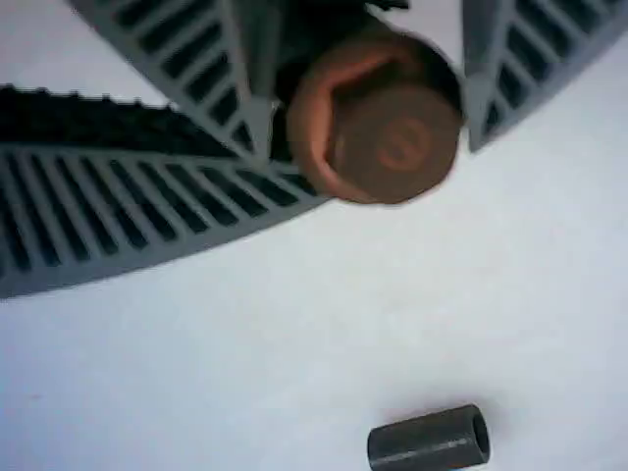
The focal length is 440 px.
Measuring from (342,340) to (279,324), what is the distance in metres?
0.04

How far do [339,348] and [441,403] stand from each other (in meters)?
0.06

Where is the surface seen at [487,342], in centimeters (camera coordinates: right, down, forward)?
(9.0, 5.6, 23.2)

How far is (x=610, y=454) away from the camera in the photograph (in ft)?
0.66

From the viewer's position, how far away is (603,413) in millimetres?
213

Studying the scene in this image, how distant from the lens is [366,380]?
8.66 inches

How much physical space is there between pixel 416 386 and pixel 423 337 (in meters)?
0.03

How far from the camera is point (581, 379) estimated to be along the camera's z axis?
22.3cm

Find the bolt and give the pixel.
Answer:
(387,124)

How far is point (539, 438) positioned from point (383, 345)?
0.267 ft

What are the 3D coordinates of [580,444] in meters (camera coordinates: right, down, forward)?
(0.123, 0.097, 0.205)

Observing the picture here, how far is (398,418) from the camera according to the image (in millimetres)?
210

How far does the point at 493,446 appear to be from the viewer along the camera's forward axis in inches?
8.04

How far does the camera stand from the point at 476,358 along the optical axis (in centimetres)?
22.7

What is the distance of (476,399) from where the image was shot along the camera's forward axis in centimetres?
21.6
